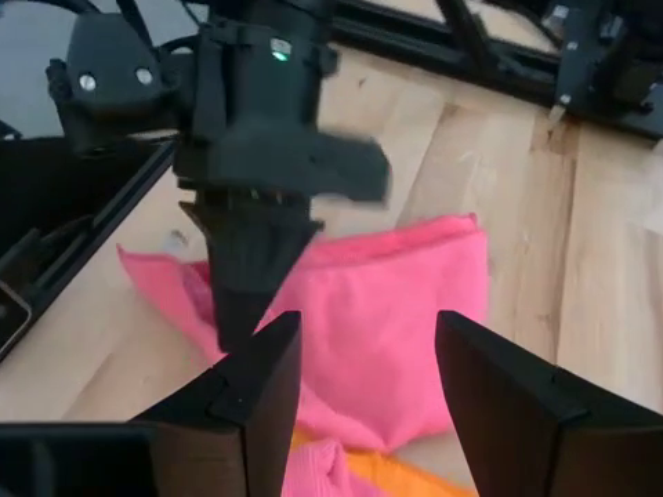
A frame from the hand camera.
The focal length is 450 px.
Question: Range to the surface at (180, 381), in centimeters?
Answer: The surface at (180, 381) appears at a camera distance of 27.8 centimeters.

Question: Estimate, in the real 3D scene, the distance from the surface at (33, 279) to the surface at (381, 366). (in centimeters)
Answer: The straight-line distance between the surface at (33, 279) and the surface at (381, 366) is 24.3 centimeters.

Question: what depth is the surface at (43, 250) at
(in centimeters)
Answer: Seen from the camera, the surface at (43, 250) lies at a depth of 29.4 centimeters.

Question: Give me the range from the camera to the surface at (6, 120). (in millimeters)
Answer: In this image, the depth of the surface at (6, 120) is roughly 658 millimeters.

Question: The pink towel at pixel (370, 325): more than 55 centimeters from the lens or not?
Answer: no

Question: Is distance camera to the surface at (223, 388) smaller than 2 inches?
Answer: no

